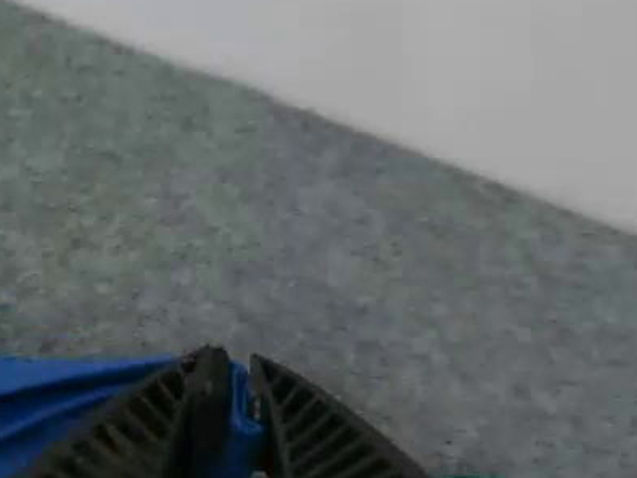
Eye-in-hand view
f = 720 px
the point at [555, 58] observed depth:
51.2 cm
the point at [624, 5] camera range:
48.0 cm
Euclidean distance the point at [555, 58] to the point at [536, 321]:
18.2 cm
the point at [377, 227] distance from viewpoint:
47.0 cm
front-most of the point at [380, 322], the point at [127, 41]:
The point at [380, 322]
